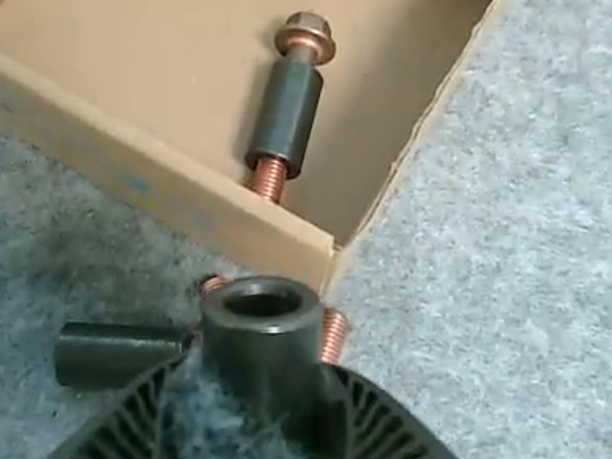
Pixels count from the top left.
**Farther one, the loose black sleeve at pixel (114, 354) or pixel (262, 287)? Reply in plain English.**
The loose black sleeve at pixel (114, 354) is further.

**How far is the cardboard box at pixel (103, 161) from where the picture was taken? Give it in centimeters. Reply in plain English.**
Around 20.3 centimeters.

**Tell me the distance from the viewpoint to pixel (560, 361). Give it in centimeters. Reply in plain English.**
Somewhere near 21.3 centimeters.

**What depth would a depth sensor at the camera report for pixel (291, 180)? Give it in centimeters. Reply in plain English.**
The camera is 22.8 centimeters from pixel (291, 180).

**depth of pixel (346, 267)
Give it in centimeters. Reply in plain English.**
It's 21.5 centimeters away.

**Camera-to-pixel (346, 332) range? Give it in centimeters. Reply in plain English.**
Looks like 21.1 centimeters.

**What distance separates pixel (557, 316) from the camera? Give it in centimeters. Reply in plain English.**
About 21.8 centimeters.

**How far back from the lens is pixel (163, 54)? Give it in centimeters. Reply in plain English.**
Roughly 24.3 centimeters from the viewpoint.

